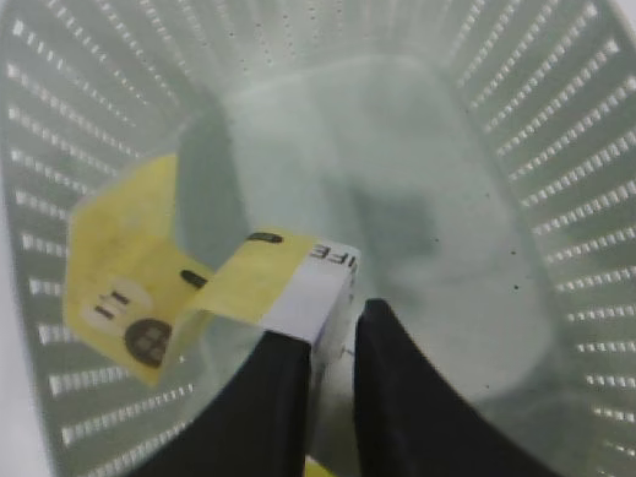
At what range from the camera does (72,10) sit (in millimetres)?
170

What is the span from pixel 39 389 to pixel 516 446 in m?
0.113

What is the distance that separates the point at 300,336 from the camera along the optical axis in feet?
0.332

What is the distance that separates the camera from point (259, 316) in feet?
0.343

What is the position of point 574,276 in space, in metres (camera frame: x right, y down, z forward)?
(0.090, 0.013, 0.211)

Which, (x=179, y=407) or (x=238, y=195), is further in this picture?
(x=238, y=195)

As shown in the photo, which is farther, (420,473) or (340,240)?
(340,240)

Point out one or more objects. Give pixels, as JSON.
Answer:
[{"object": "basket", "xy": [626, 240]}]

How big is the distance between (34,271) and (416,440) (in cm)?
12.1

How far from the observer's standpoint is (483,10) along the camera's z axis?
19.7 cm

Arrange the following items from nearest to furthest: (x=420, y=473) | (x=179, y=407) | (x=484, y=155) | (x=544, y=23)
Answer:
(x=420, y=473) < (x=544, y=23) < (x=179, y=407) < (x=484, y=155)

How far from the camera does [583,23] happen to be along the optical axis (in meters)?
0.163

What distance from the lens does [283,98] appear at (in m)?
0.242

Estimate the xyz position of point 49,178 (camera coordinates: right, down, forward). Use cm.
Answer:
(-7.7, -1.7, 17.5)

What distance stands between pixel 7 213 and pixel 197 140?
0.096 meters

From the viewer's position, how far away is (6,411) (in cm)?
22.5

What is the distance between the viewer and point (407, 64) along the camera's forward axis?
9.40 inches
